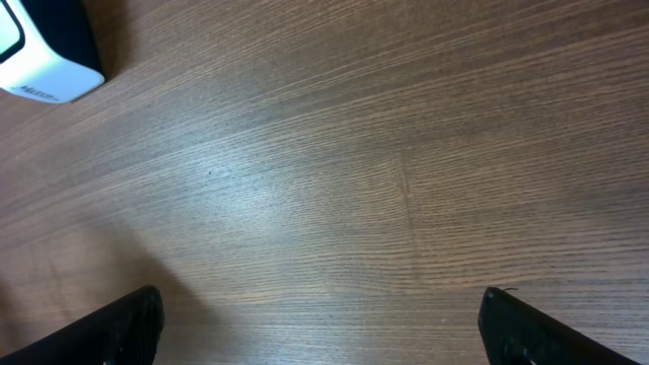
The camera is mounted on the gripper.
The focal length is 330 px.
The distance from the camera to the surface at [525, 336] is 7cm.
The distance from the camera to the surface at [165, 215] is 33cm.
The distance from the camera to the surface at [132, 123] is 33cm.
